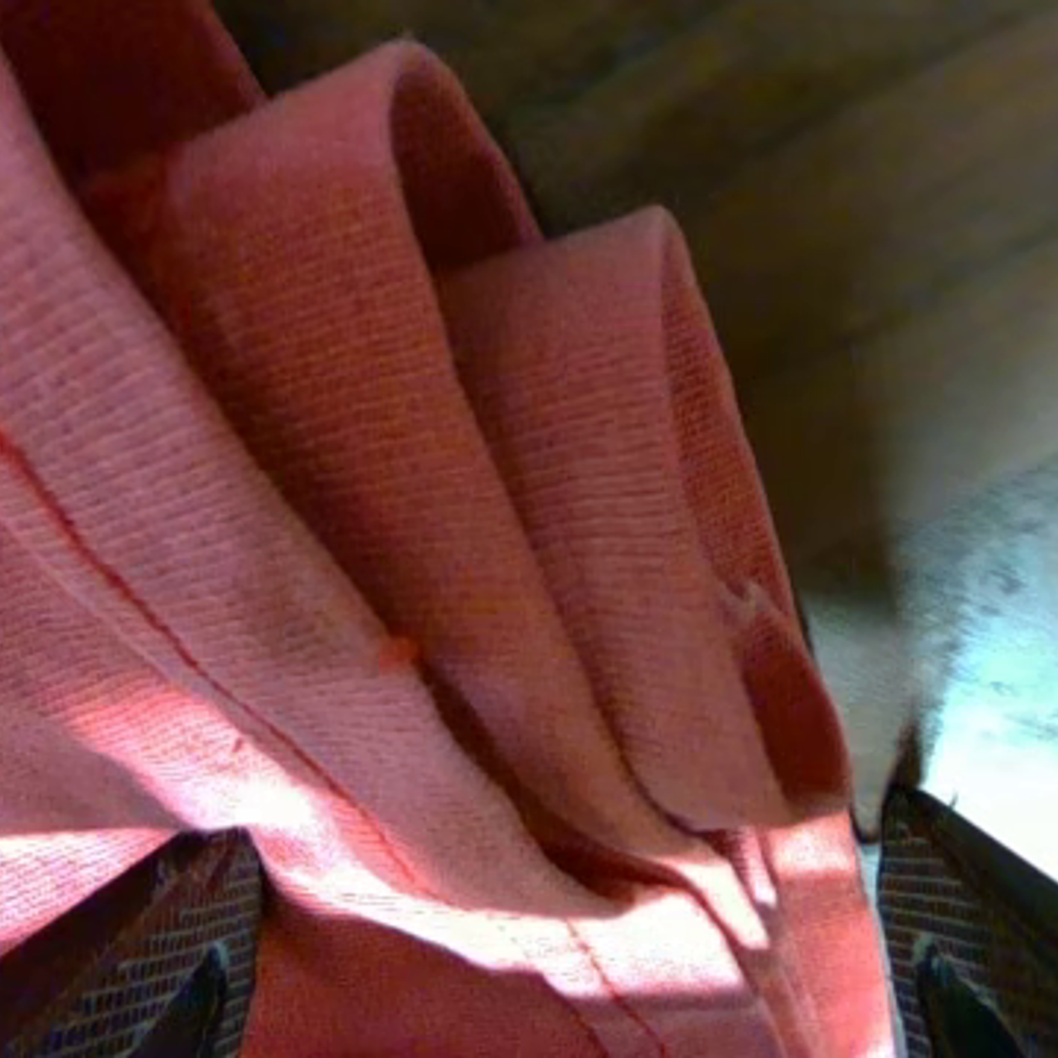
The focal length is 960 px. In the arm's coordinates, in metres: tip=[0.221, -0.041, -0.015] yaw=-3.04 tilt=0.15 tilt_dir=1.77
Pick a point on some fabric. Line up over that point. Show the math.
Fabric: at (198, 498)
Where the gripper would land: (556, 875)
Error right in the picture ≈ -0.023 m
Error up in the picture ≈ 0.051 m
Picture right, in the arm's axes = (cos(yaw), sin(yaw)) = (cos(-3.04), sin(-3.04)) = (-0.995, -0.101)
Picture up, in the arm's axes = (-sin(yaw), cos(yaw)) = (0.101, -0.995)
Move = error right * picture right + error up * picture up = -0.023 * (-0.995, -0.101) + 0.051 * (0.101, -0.995) = (0.028, -0.048) m
Goal = tip + move = (0.221, -0.041) + (0.028, -0.048) = (0.249, -0.089) m
Distance to move = sqrt(0.028^2 + (-0.048)^2) = 0.056 m
Lined up before moving (within 0.02 m)? 0.056 >= 0.02, so no
